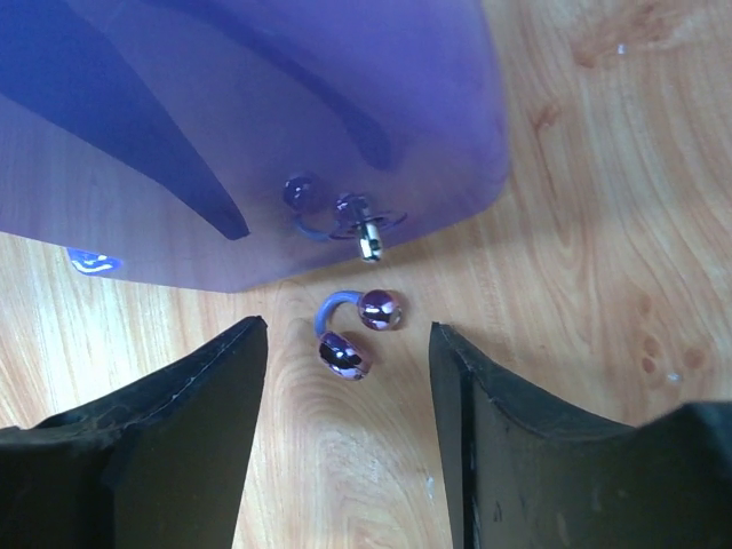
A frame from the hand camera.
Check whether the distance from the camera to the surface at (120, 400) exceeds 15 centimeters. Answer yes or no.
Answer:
No
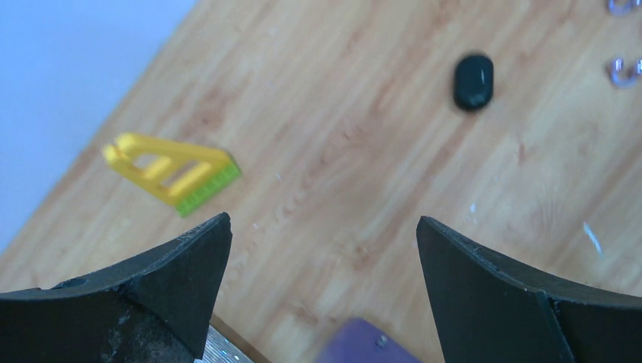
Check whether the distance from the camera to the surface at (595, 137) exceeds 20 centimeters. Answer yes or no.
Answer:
Yes
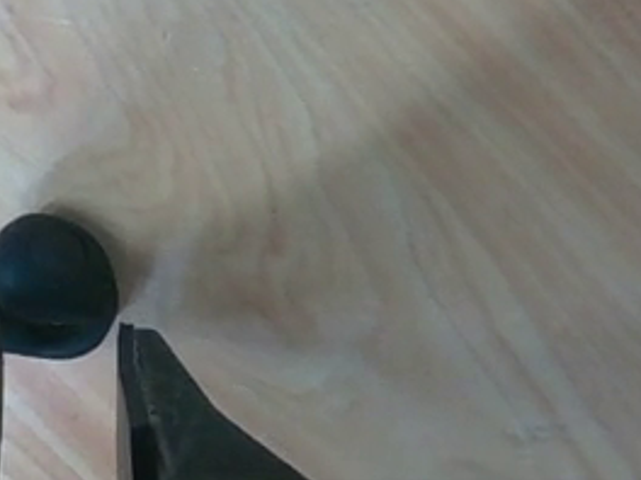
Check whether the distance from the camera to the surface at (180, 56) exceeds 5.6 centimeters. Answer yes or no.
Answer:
Yes
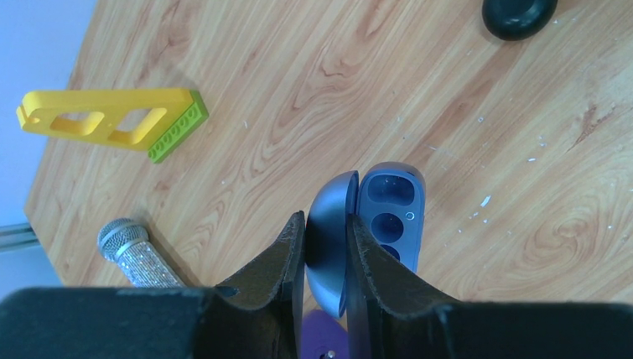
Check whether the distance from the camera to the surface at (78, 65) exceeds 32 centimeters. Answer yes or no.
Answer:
Yes
